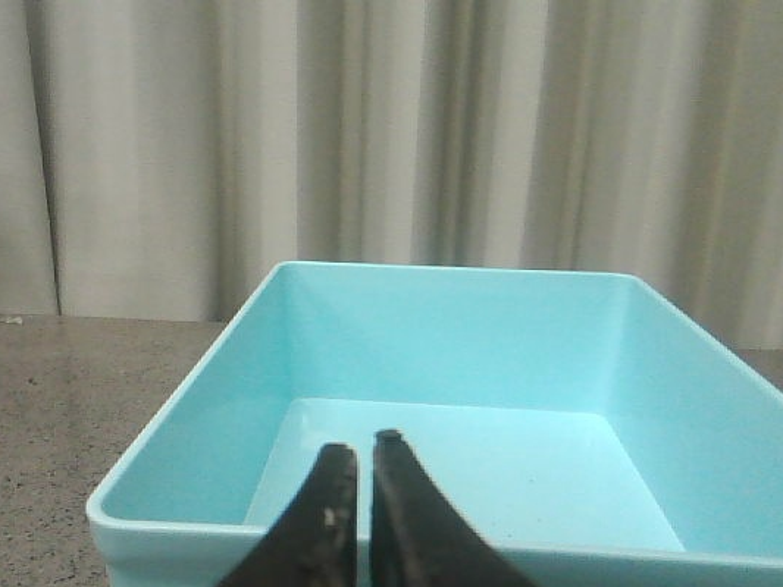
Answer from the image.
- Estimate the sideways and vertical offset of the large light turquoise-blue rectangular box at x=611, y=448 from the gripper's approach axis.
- 15.6 cm right / 15.5 cm down.
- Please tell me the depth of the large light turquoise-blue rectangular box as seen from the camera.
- 44.2 cm.
